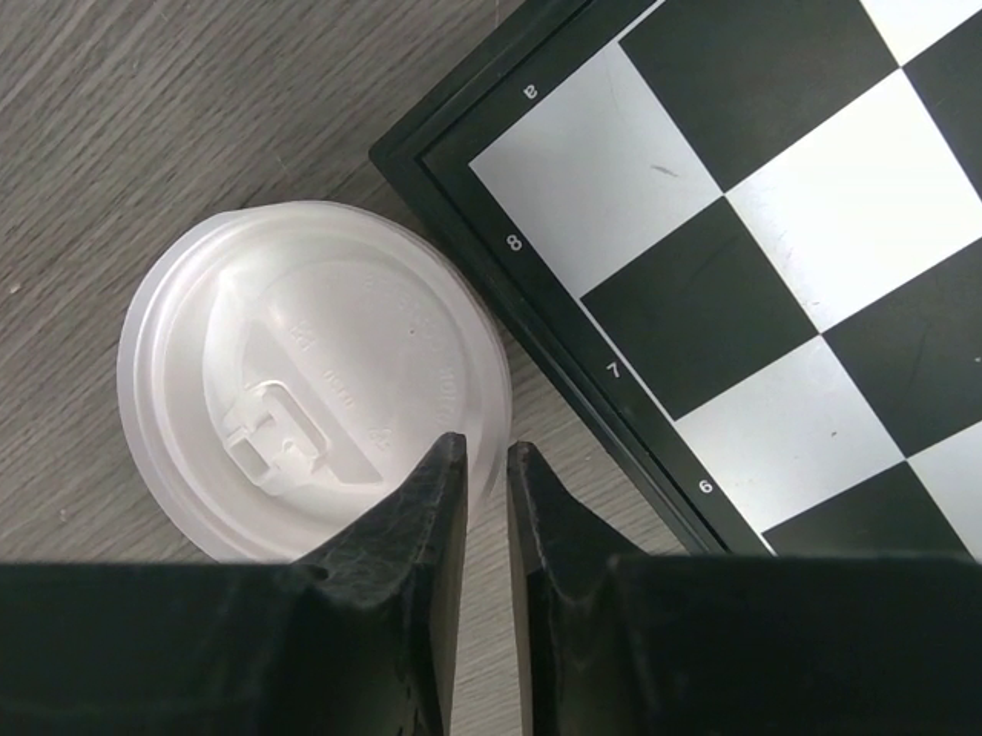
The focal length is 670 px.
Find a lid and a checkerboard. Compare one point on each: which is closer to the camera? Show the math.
Lid: pixel (309, 351), depth ~ 15.6 cm
Checkerboard: pixel (824, 190), depth ~ 12.5 cm
Depths: 12.5 < 15.6
Closer to the camera: checkerboard
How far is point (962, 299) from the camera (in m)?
0.13
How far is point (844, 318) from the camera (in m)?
0.13
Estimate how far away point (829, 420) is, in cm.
14.2
